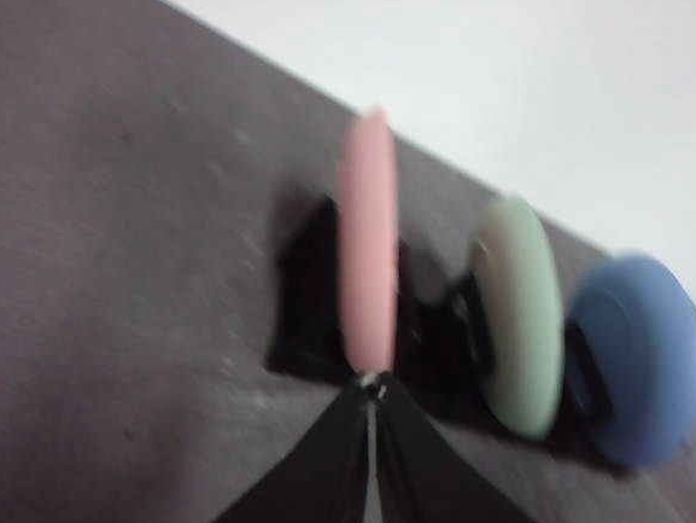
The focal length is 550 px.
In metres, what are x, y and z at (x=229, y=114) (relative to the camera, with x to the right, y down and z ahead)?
(-0.121, -0.151, 0.569)

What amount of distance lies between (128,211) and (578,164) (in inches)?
26.75

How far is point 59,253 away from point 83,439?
124mm

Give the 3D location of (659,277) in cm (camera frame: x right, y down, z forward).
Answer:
(25.2, 1.3, 43.5)

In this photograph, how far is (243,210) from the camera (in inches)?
19.05

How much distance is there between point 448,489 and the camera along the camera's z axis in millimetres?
76

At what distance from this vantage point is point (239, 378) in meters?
0.374

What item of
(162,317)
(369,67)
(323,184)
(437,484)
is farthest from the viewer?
(369,67)

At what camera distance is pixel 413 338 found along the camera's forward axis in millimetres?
393

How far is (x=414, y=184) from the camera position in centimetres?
70.8

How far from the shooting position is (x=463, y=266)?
2.121ft

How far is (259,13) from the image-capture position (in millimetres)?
671

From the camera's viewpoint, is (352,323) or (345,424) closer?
(345,424)

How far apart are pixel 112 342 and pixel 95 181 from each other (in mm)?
137

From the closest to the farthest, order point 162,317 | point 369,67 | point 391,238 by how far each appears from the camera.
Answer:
point 391,238 < point 162,317 < point 369,67

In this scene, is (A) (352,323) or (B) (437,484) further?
(A) (352,323)

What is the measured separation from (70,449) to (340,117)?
1.716ft

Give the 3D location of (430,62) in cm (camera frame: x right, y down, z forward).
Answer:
(10.8, -26.2, 71.7)

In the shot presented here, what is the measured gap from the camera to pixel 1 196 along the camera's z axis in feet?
1.184

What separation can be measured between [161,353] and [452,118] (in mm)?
567

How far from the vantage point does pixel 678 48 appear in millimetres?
707

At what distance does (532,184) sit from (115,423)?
2.388ft

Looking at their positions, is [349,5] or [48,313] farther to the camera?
[349,5]
